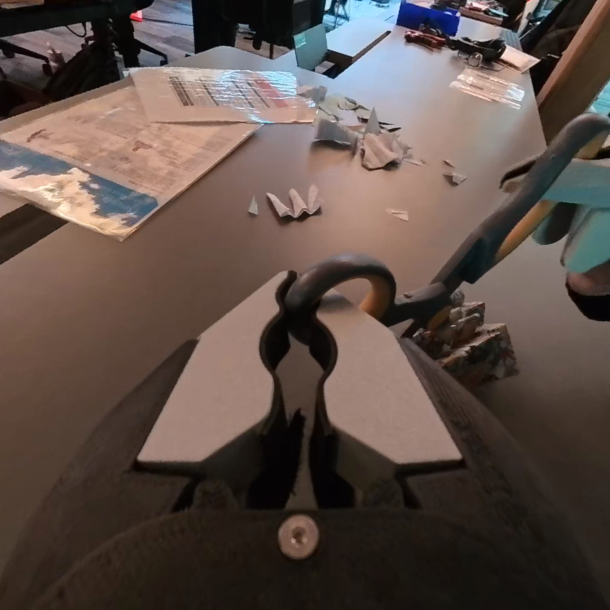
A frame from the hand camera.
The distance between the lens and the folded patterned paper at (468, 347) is 23.5 centimeters.
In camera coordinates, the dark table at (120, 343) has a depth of 23.6 centimeters.
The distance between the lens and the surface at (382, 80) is 98.6 centimeters.
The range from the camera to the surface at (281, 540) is 4.9 centimeters.
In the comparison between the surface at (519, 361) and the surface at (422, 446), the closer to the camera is the surface at (422, 446).
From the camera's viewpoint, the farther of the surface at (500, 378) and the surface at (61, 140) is the surface at (61, 140).
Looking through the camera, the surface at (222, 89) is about 55.4 centimeters away.
